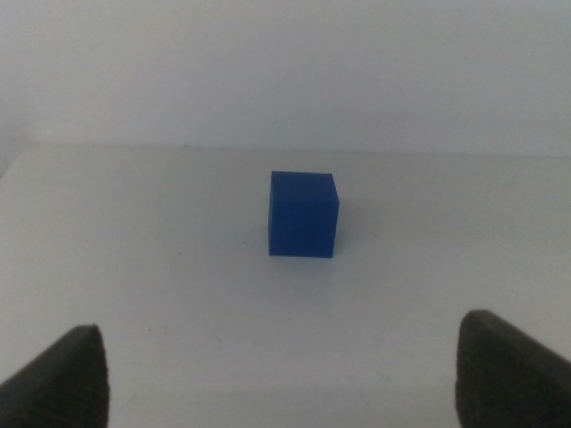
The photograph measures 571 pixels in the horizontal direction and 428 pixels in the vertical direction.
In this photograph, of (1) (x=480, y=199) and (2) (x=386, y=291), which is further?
(1) (x=480, y=199)

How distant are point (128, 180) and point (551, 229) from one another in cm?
40.0

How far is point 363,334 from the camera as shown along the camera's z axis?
0.385m

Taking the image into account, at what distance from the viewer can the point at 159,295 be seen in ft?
1.352

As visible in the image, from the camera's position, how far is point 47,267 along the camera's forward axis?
0.437 meters

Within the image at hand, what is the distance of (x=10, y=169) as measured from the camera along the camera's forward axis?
1.923 feet

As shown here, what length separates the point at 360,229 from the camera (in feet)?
1.672

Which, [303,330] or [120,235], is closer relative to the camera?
[303,330]

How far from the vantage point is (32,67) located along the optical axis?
0.597 m

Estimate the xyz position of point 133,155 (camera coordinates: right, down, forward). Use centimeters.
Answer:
(-16.7, -6.4, 63.1)

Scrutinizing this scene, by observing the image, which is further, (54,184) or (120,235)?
(54,184)

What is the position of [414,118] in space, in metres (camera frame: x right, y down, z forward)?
(0.143, -0.106, 0.645)

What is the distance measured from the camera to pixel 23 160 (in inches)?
23.87

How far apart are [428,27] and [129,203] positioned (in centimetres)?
34.9

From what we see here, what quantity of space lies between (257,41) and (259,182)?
0.478 ft

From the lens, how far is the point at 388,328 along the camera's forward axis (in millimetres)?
390

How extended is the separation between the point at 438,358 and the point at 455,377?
0.058ft

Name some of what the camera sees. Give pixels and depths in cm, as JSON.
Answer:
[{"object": "blue cube", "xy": [304, 212], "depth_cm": 43.9}, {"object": "white table", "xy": [115, 276], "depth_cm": 43.0}]
